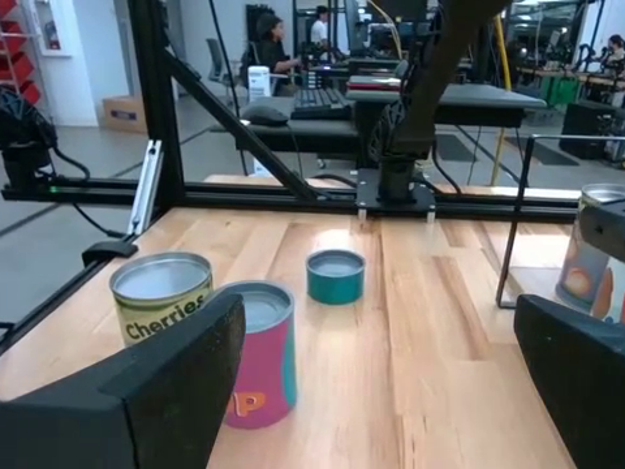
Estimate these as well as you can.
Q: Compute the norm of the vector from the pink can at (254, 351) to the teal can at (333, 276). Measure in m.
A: 0.173 meters
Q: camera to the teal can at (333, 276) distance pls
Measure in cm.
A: 43.1 centimeters
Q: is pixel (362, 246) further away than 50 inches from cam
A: No
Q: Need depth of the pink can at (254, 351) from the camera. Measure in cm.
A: 27.1 centimeters
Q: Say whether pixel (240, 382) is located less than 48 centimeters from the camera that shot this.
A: Yes
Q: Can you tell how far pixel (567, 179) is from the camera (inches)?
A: 124.3 inches
